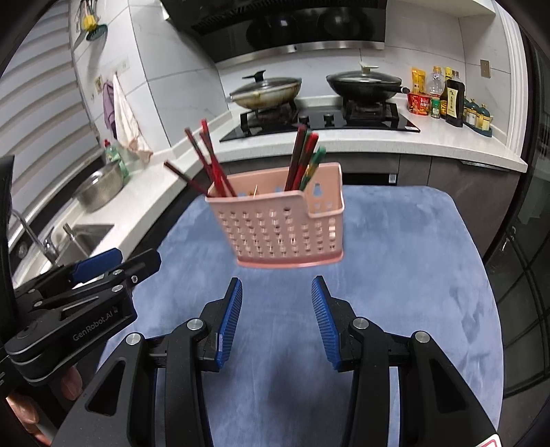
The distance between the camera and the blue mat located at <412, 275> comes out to 282 mm.
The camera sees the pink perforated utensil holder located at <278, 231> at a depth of 296 mm.
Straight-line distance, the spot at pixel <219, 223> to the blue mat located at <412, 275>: 312 mm.
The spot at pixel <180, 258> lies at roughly 417 mm from the camera.
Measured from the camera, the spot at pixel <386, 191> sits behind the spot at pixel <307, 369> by 211 mm.
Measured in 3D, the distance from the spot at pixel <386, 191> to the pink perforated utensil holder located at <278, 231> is 300 mm.
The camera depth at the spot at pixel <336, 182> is 290 mm.
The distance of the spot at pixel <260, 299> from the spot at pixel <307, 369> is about 130 mm.
